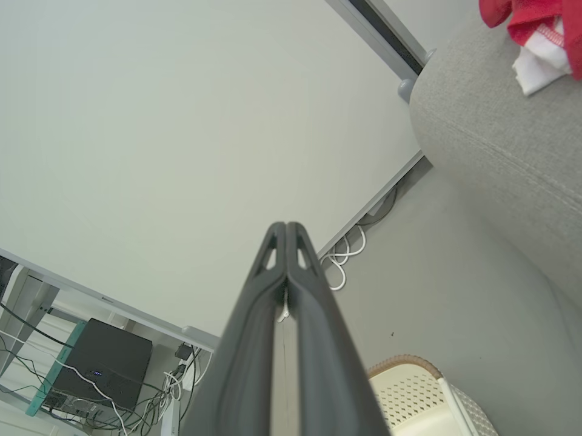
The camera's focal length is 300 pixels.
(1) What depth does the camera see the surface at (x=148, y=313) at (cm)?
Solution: 93.0cm
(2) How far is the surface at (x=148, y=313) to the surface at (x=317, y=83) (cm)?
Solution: 83.2cm
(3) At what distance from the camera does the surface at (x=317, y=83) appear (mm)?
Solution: 640mm
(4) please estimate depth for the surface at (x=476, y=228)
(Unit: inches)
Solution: 23.7in
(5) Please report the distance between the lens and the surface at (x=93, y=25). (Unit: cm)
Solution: 53.9cm
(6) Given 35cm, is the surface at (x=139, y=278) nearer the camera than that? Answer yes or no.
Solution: no
